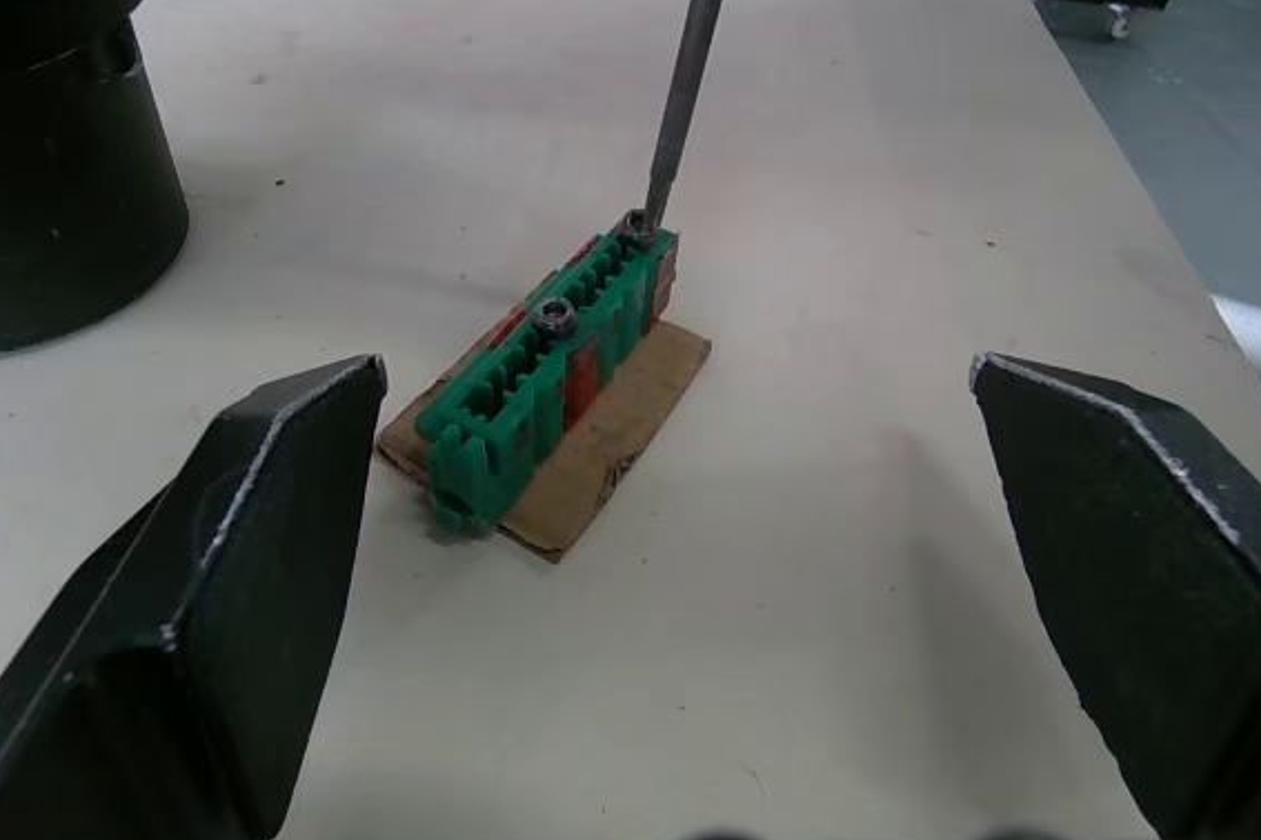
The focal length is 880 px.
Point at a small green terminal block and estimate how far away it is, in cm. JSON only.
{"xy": [508, 410], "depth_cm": 9.9}
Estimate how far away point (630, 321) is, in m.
0.118
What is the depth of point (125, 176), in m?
0.121
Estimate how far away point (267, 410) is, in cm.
7.8
